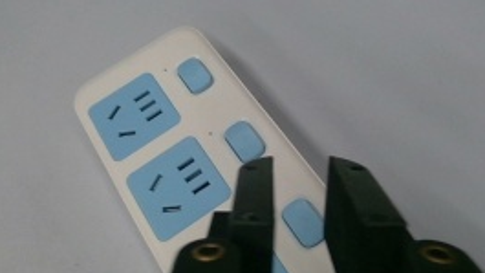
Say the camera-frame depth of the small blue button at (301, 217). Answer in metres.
0.150

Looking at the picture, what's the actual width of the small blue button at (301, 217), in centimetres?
1.2

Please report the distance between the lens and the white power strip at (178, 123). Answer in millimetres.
173

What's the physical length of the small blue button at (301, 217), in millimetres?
17

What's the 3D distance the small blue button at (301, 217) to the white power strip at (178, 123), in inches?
2.6

